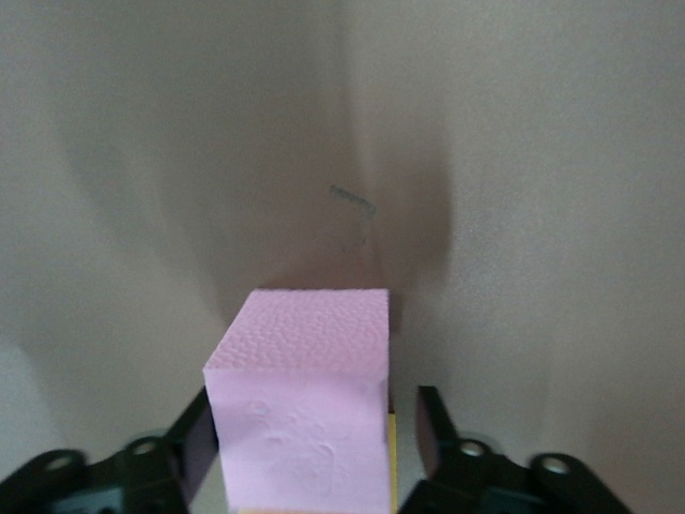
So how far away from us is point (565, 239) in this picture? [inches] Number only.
6.5
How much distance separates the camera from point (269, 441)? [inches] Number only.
5.4
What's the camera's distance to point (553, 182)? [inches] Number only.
6.1
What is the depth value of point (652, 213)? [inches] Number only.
6.2
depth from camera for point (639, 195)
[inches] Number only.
6.1
